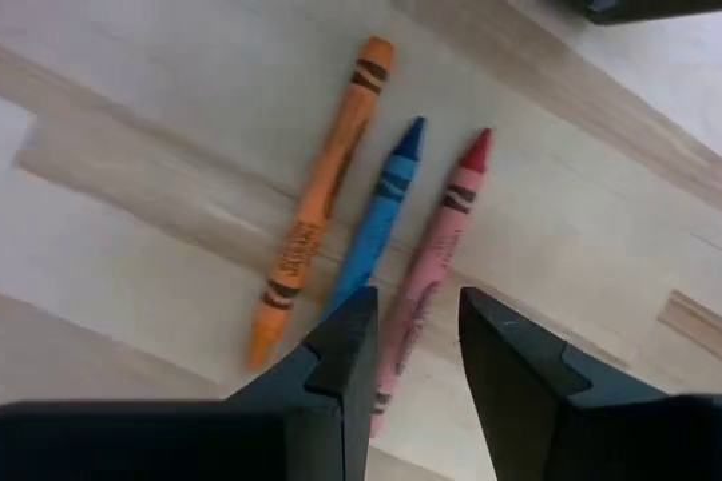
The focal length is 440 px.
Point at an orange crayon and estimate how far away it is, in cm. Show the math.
Position in the image: (356, 111)
Edge pixels: (250, 367), (384, 40)
Span in the image = sqrt((384 - 250)**2 + (367 - 40)**2) = 353 px
True span ~ 9.6 cm
Depth = focal length * true span / span in the image = 440 * 9.6 / 353 = 12.0 cm
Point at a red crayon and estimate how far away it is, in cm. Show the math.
Position in the image: (404, 325)
Edge pixels: (378, 381), (489, 129)
Span in the image = sqrt((489 - 378)**2 + (381 - 129)**2) = 275 px
True span ~ 7.8 cm
Depth = focal length * true span / span in the image = 440 * 7.8 / 275 = 12.5 cm
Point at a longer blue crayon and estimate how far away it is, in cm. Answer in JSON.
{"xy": [371, 238], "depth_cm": 11.9}
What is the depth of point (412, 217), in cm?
12.5
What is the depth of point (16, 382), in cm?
11.4
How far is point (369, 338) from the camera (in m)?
0.080
